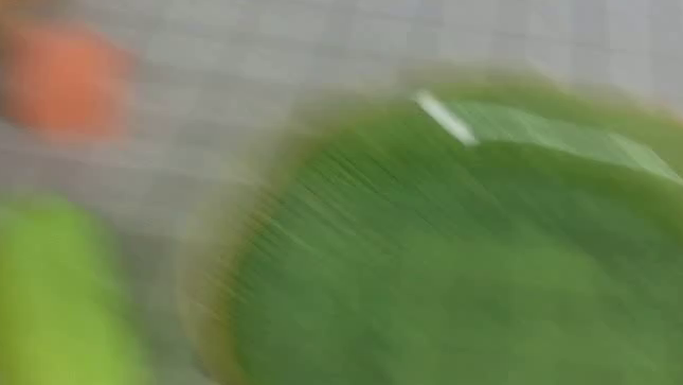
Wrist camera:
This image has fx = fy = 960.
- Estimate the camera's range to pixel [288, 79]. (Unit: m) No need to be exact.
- 0.48 m
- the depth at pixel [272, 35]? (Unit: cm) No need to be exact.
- 50 cm
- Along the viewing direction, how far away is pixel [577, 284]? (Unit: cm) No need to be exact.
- 39 cm
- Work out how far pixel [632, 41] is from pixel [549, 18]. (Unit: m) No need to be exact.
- 0.05 m
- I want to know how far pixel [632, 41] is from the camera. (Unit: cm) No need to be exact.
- 51 cm
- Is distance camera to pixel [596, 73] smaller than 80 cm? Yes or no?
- Yes
